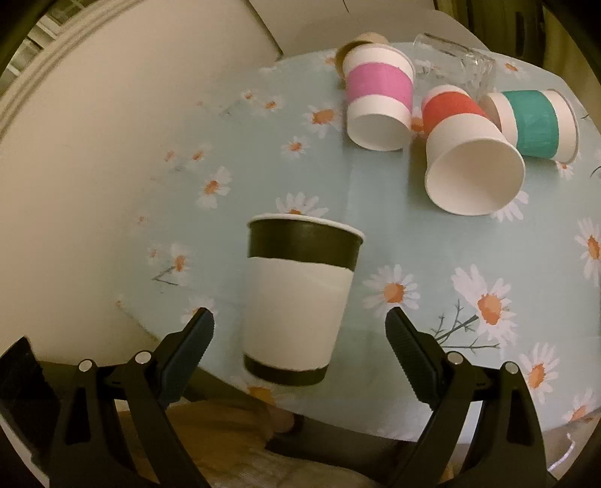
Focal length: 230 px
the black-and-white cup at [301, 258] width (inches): 2
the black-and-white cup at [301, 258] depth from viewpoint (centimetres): 11
